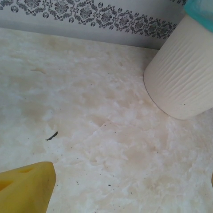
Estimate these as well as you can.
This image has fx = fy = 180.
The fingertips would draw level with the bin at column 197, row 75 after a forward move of 31 centimeters.
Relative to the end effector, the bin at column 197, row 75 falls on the right.
